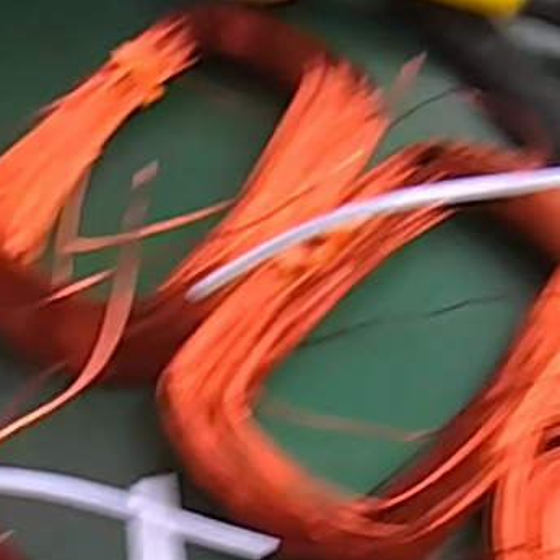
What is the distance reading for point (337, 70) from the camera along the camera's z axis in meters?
0.401

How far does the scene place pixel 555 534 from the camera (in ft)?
0.960

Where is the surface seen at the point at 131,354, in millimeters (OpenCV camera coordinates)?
(-55, 28, 359)

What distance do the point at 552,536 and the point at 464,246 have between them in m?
0.125

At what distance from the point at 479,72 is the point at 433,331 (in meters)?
0.127

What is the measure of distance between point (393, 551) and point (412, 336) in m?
0.083

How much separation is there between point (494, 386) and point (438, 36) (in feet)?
0.575

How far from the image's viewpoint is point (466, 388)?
1.103 feet

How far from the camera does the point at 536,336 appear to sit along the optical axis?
13.11 inches

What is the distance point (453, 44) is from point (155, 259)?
16.6 cm

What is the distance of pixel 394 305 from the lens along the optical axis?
0.361m

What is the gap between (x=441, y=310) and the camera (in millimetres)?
357

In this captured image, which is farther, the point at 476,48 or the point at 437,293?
the point at 476,48

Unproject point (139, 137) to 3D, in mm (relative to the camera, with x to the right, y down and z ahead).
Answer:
(-59, -60, 417)

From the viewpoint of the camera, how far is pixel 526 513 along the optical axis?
0.298m

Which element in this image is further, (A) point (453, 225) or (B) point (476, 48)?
(B) point (476, 48)

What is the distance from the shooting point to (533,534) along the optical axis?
0.964 ft

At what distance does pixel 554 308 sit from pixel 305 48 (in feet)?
0.519

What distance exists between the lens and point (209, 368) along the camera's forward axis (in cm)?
33.6

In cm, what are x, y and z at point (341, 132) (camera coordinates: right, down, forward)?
(2.6, -6.0, 39.0)
